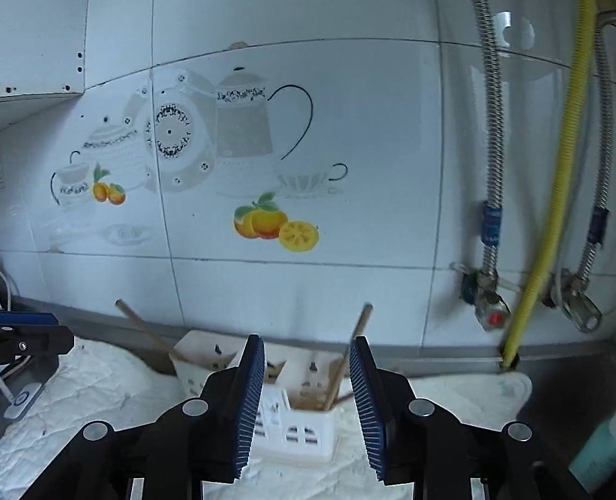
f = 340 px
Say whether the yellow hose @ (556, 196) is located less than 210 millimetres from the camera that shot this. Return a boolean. false
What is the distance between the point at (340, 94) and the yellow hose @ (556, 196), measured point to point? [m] Roughly 0.24 metres in a straight line.
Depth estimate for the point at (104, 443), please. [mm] Looks like 59 millimetres.
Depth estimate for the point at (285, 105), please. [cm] Roughly 33 centimetres.
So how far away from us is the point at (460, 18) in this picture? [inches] Depth: 10 inches.
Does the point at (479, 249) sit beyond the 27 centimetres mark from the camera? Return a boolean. true
